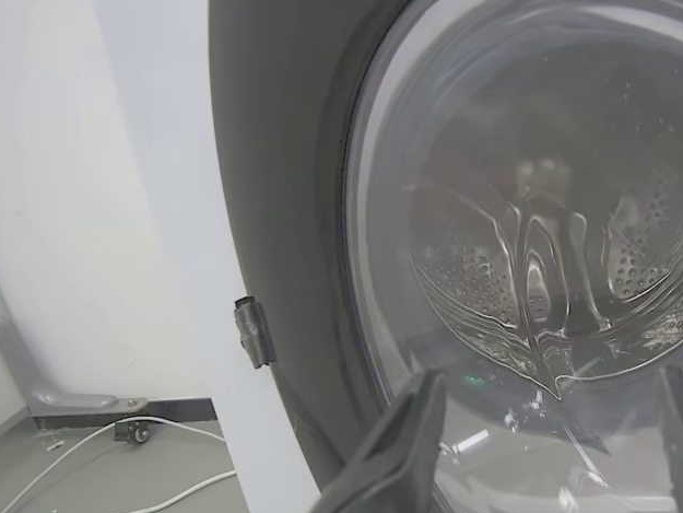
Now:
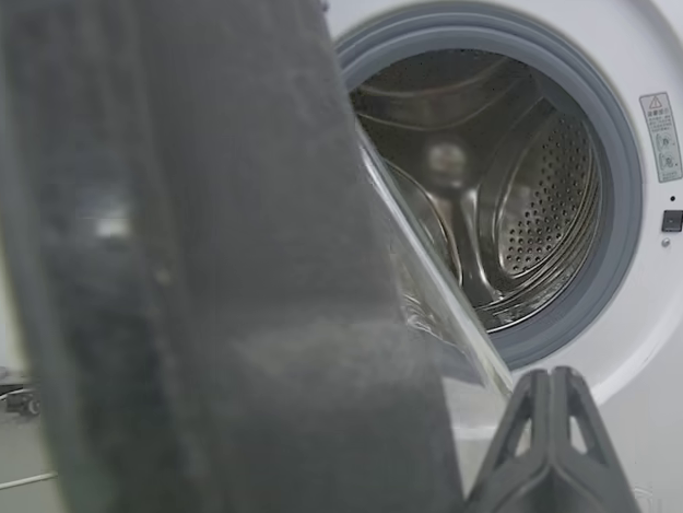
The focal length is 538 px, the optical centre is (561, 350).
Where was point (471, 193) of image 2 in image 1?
[577, 212]
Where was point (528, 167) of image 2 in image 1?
[642, 179]
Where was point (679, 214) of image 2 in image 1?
out of view
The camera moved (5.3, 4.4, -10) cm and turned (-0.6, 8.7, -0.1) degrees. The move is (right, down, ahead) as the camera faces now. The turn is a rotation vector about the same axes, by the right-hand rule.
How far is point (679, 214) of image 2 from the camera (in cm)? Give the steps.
In image 1: out of view, so can't triangulate
Estimated depth ~ 54.8 cm
